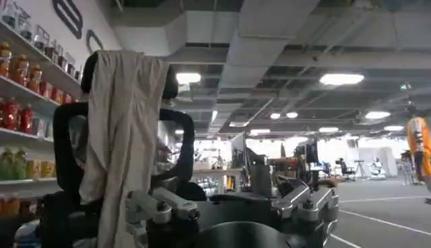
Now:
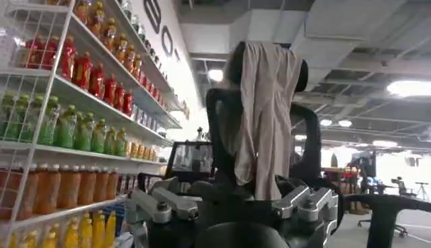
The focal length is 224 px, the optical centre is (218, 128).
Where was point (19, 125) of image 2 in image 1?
out of view
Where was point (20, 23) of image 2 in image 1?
out of view
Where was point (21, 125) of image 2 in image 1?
out of view
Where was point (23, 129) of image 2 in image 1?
out of view
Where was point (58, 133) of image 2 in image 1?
out of view
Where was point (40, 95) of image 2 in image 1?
out of view
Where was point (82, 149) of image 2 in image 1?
out of view
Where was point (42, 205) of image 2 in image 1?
out of view
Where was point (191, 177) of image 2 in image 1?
hidden
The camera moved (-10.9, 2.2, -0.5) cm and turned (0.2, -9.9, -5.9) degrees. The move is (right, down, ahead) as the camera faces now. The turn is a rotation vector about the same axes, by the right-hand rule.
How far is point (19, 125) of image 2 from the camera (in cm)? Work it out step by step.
Same point in image 1: out of view, so can't triangulate
Estimated depth ≈ 56.3 cm
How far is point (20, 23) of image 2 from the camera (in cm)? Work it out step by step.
Same point in image 1: out of view, so can't triangulate
Estimated depth ≈ 61.9 cm
